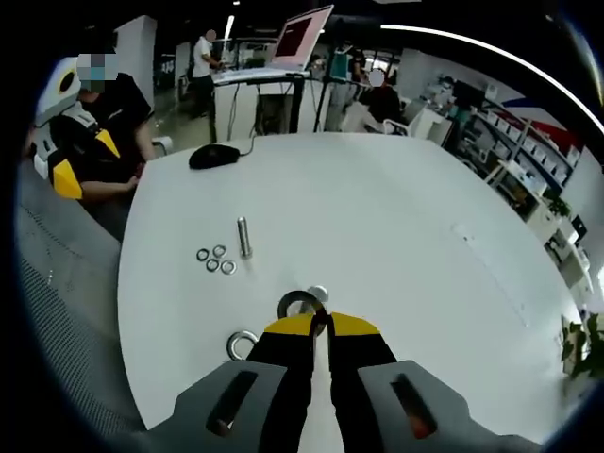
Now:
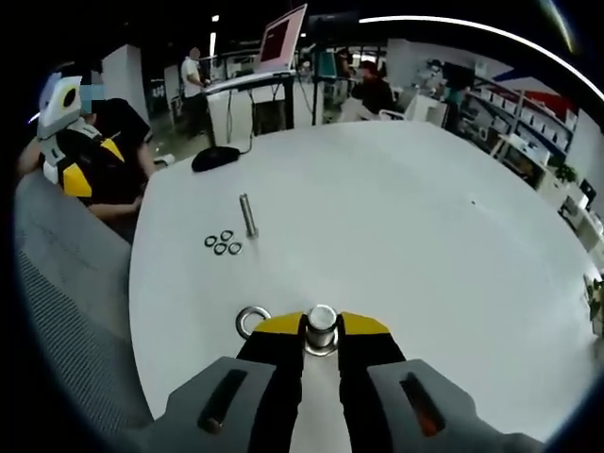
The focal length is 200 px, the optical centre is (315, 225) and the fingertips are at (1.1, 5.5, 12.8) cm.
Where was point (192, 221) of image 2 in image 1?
[186, 226]
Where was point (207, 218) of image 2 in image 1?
[200, 226]
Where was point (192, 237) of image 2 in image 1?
[184, 244]
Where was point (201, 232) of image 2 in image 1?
[193, 242]
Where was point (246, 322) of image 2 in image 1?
[236, 347]
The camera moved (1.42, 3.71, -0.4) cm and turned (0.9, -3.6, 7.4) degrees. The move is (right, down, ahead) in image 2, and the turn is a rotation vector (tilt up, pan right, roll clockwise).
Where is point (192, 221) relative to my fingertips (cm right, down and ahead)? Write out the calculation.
Same point in image 1: (186, 226)
Lens distortion: too large to triangulate
Estimated depth ≈ 26.3 cm
Right of the camera ≈ -18.8 cm
Down from the camera ≈ -0.7 cm
From the fingertips = (right, down, depth) - fingertips = (-18.8, -0.7, 26.3) - (1.1, 5.5, 12.8) = (-19.9, -6.2, 13.5) cm
Between the fingers? no
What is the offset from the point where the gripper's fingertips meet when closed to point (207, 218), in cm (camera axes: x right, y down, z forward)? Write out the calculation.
Same point in image 1: (200, 226)
Lens distortion: too large to triangulate
Estimated depth ≈ 26.9 cm
Right of the camera ≈ -16.4 cm
Down from the camera ≈ -1.1 cm
From the fingertips = (right, down, depth) - fingertips = (-16.4, -1.1, 26.9) - (1.1, 5.5, 12.8) = (-17.5, -6.6, 14.1) cm
Between the fingers? no
